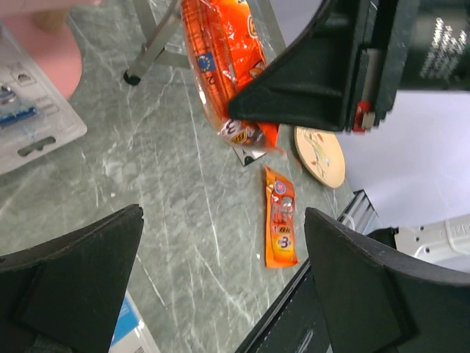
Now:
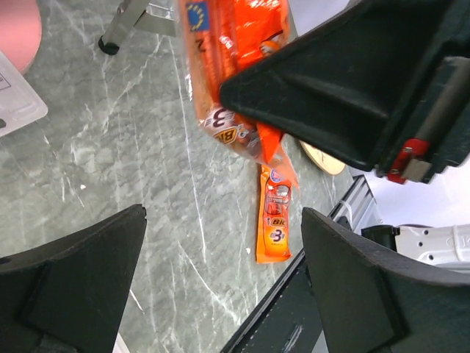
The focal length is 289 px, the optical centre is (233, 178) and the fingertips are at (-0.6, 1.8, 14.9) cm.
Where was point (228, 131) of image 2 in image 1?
[240, 134]
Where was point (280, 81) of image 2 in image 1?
[268, 91]
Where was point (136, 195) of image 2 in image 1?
[157, 204]
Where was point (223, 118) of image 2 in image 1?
[233, 127]
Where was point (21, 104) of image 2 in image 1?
[67, 124]
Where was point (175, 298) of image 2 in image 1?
[194, 297]
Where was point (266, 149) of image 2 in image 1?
[269, 139]
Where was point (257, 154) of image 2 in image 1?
[264, 144]
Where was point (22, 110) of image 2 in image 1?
[67, 129]
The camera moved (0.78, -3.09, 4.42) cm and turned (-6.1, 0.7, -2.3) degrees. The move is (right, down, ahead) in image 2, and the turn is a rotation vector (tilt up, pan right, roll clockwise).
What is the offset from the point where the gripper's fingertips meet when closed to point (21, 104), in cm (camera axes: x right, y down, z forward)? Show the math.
In image 1: (67, 124)
Lens distortion: small
Corrected for the turn = (67, 124) rotated by (6.1, -0.7, 2.3) degrees = (61, 84)
Shift in x = 61 − 21 = 40 px
Pixels from centre = 61 − 233 = -172 px
Depth = (focal length × move right − pixels from centre × move ahead) / shift = (289 × 0.78 − (-172) × 4.42) / 40 = (225.42 − (-760.24)) / 40 = 985.66 / 40 = 24.6 cm
Right of the camera ≈ -18.4 cm
Down from the camera ≈ -6.4 cm
From the fingertips = (right, down, depth) − fingertips = (-18.4, -6.4, 24.6) − (-0.6, 1.8, 14.9) = (-17.8, -8.2, 9.7) cm
Between the fingers? no
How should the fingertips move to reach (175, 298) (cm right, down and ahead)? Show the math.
In image 1: (194, 297)
Lens distortion: small
Corrected for the turn = (194, 297) rotated by (6.1, -0.7, 2.3) degrees = (188, 261)
Shift in y = 261 − 298 = -37 px
Pixels from centre = 261 − 178 = 83 px
Depth = (focal length × move down − pixels from centre × move ahead) / shift = (289 × (-3.09) − 83 × 4.42) / (-37) = (-893.01 − 366.86) / (-37) = -1259.87 / (-37) = 34.1 cm
Right of the camera ≈ -6.9 cm
Down from the camera ≈ 14.3 cm
From the fingertips = (right, down, depth) − fingertips = (-6.9, 14.3, 34.1) − (-0.6, 1.8, 14.9) = (-6.3, 12.5, 19.2) cm
Between the fingers? no
